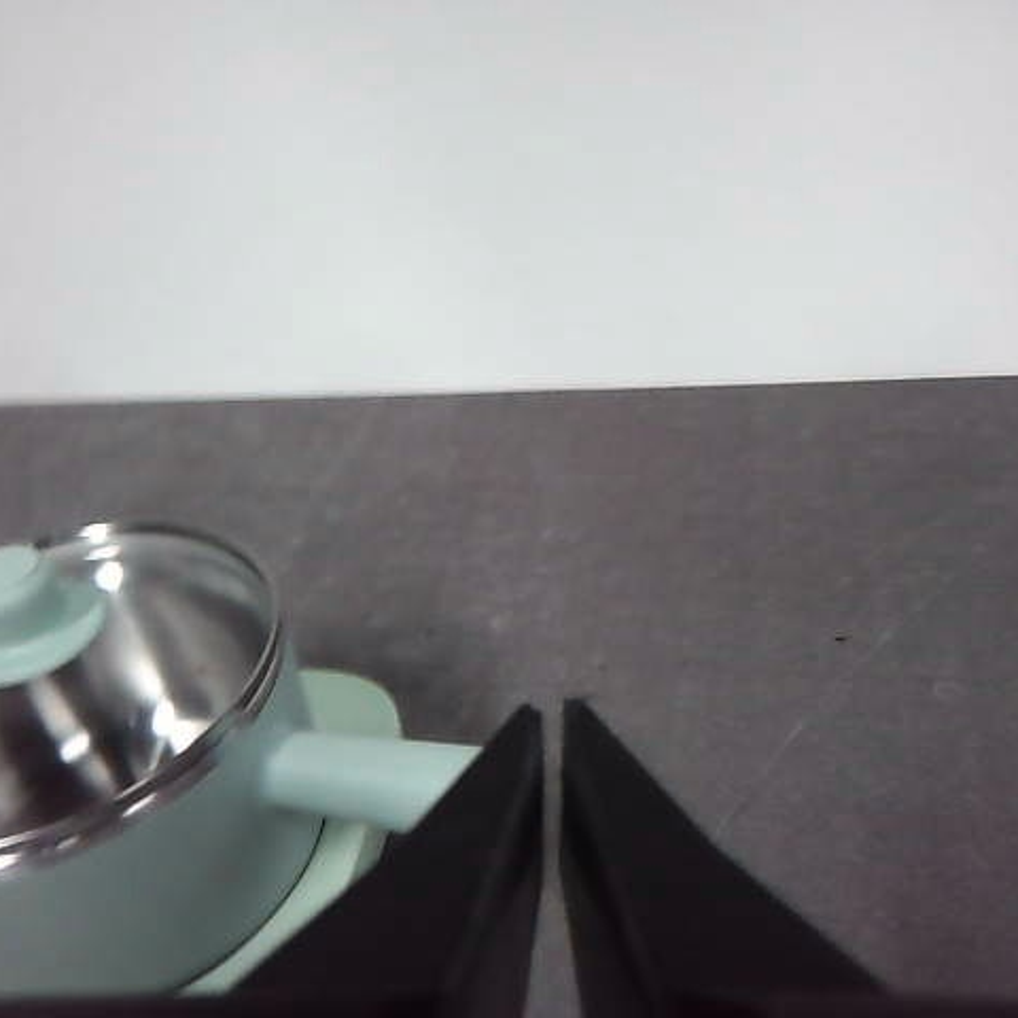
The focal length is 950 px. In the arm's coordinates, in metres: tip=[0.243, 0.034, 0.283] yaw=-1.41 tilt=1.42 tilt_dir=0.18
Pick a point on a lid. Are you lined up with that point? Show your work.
Lid: pixel (37, 698)
Where the gripper would land if lowered vertically: below the image
Gap right in the image ≈ -0.216 m
Gap up in the image ≈ 0.191 m
Image right, in the arm's axes = (cos(yaw), sin(yaw)) = (cos(-1.41), sin(-1.41)) = (0.160, -0.987)
Image up, in the arm's axes = (-sin(yaw), cos(yaw)) = (0.987, 0.160)
Move = gap right × image right + gap up × image up = -0.216 × (0.160, -0.987) + 0.191 × (0.987, 0.160) = (0.154, 0.244) m
Target = tip + move = (0.243, 0.034) + (0.154, 0.244) = (0.397, 0.278) m
Length of the move = √(0.154² + 0.244²) = 0.289 m
Lined up (within 0.02 m)? 0.289 ≥ 0.02, so no
